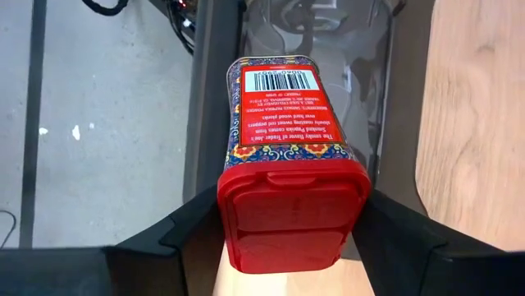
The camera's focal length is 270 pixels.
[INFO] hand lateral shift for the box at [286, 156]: left 3 millimeters
